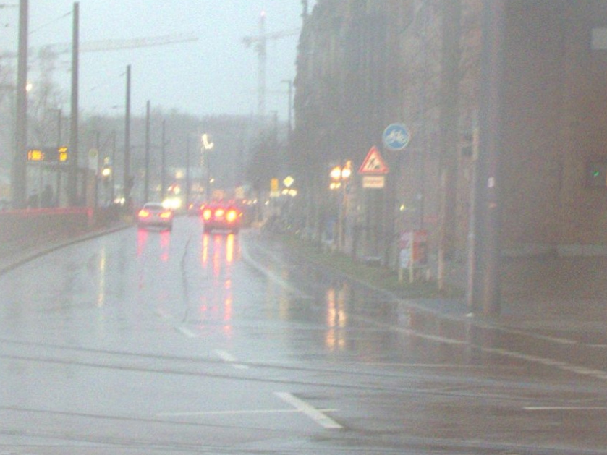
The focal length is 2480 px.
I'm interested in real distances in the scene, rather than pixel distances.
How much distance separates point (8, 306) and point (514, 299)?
348 inches

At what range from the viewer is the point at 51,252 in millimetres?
37001

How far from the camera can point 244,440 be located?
16071 mm

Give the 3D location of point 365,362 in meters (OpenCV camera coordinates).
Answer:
(1.73, 3.73, 68.90)

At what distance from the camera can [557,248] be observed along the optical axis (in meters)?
75.3

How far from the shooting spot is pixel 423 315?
2267 inches

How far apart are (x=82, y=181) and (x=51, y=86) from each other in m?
1.49

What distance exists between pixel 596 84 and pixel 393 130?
778 centimetres

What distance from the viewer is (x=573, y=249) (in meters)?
75.3

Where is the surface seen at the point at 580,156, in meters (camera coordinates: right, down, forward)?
(8.37, -2.13, 75.19)

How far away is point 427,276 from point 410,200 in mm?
11599

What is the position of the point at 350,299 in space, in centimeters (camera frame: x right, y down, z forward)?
(131, 201, 6899)

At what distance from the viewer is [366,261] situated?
7019 centimetres

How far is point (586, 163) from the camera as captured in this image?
7352 centimetres

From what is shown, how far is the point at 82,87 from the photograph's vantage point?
3692cm

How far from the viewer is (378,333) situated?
6892 centimetres
